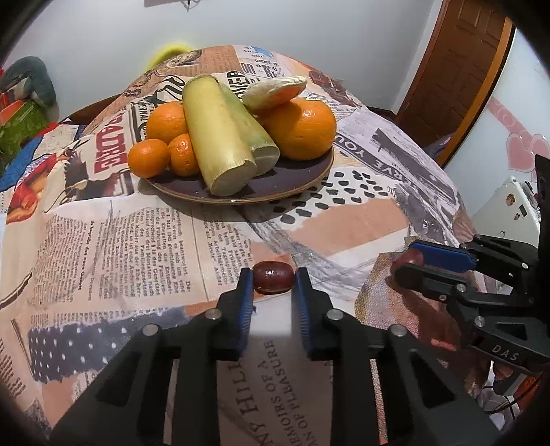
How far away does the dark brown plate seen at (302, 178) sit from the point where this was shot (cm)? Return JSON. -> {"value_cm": 16.6}
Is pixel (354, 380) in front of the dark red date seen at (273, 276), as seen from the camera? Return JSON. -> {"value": true}
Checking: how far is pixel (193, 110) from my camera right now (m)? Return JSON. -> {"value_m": 0.135}
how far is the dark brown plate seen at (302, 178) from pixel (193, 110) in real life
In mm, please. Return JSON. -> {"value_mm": 102}
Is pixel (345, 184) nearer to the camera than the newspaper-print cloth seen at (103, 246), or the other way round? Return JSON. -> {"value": "newspaper-print cloth seen at (103, 246)"}
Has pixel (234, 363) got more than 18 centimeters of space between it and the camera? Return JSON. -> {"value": false}
